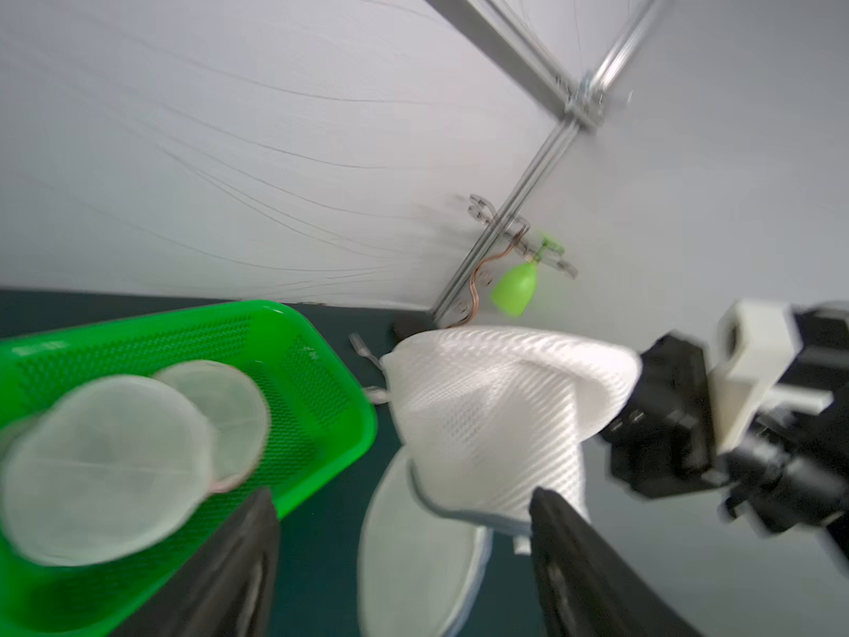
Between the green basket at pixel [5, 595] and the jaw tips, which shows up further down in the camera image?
the green basket at pixel [5, 595]
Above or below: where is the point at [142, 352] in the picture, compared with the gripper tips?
above
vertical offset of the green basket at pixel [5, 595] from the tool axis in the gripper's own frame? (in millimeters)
down 218
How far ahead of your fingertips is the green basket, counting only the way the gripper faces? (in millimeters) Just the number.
87
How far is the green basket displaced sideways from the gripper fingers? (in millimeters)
left 303
